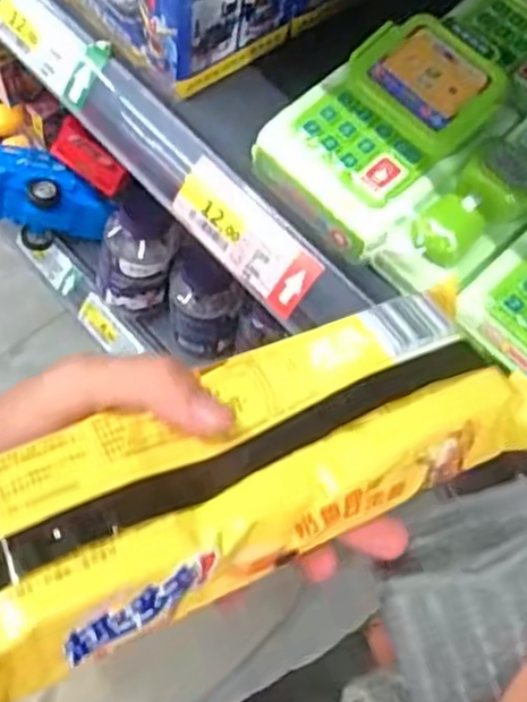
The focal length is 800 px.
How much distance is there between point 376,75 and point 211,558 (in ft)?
0.861

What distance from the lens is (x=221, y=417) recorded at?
10.55 inches

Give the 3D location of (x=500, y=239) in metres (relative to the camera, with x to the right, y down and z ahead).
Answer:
(0.114, -0.054, 0.384)

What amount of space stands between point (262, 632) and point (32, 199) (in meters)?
0.496

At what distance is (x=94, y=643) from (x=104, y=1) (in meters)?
0.341

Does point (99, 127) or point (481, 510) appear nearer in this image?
point (481, 510)

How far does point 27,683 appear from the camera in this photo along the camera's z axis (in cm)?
24.3

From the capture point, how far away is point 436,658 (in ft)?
0.957

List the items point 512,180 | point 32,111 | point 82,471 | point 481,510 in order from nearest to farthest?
point 82,471 → point 481,510 → point 512,180 → point 32,111

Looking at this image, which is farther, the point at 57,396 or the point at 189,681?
the point at 189,681

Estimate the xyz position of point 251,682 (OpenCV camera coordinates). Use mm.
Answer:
(-7, 175, 443)

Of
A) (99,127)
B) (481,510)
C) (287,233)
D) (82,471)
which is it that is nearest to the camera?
(82,471)

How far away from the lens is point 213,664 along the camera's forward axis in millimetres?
422

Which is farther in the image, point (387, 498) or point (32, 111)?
point (32, 111)

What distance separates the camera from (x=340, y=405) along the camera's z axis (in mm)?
280

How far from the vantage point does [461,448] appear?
0.297 metres

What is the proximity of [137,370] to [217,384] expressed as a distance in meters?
0.030

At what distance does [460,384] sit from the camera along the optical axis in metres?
0.290

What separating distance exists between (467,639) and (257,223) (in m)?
0.227

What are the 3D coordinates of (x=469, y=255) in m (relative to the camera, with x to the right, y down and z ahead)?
(0.098, -0.046, 0.380)

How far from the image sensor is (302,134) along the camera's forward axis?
0.399 metres

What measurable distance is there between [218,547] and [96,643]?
0.046m

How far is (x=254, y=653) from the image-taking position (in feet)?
1.401
